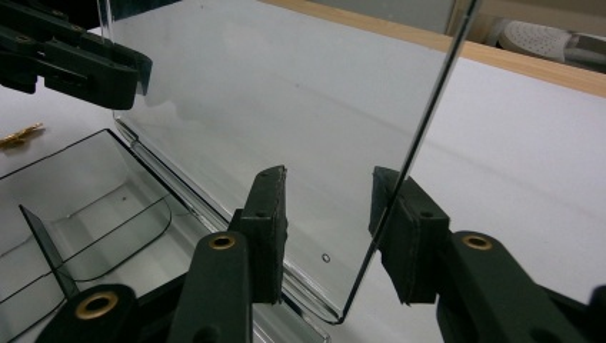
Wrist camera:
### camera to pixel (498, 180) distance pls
around 8.1in

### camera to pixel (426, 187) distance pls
around 8.0in

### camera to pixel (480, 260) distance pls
around 2.4in

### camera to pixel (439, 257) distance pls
around 2.7in

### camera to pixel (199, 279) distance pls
around 2.2in

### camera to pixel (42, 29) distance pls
around 7.0in

